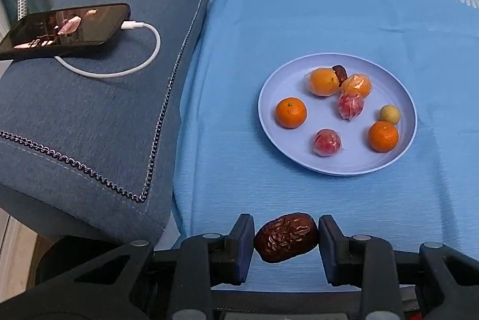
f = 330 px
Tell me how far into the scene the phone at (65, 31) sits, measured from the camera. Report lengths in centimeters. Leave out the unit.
26.8

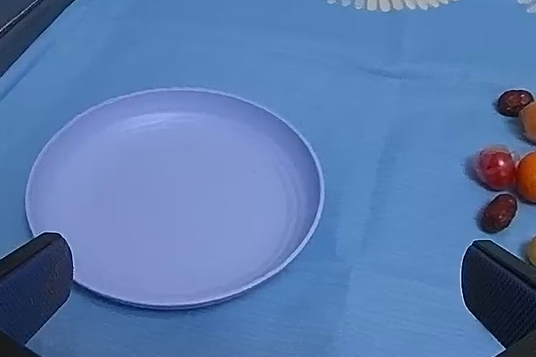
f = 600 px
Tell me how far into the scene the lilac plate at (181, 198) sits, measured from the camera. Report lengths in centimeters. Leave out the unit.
40.4

